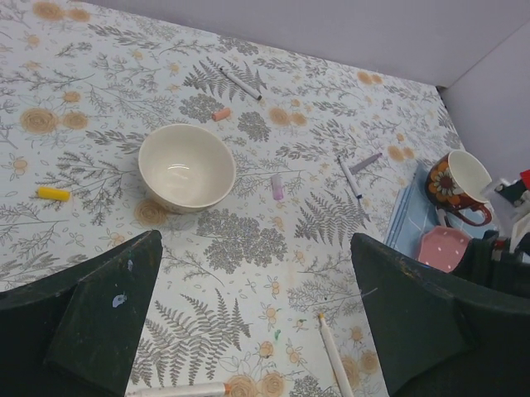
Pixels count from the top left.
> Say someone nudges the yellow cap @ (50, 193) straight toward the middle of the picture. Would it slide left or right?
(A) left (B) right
B
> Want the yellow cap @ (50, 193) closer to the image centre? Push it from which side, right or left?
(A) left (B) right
A
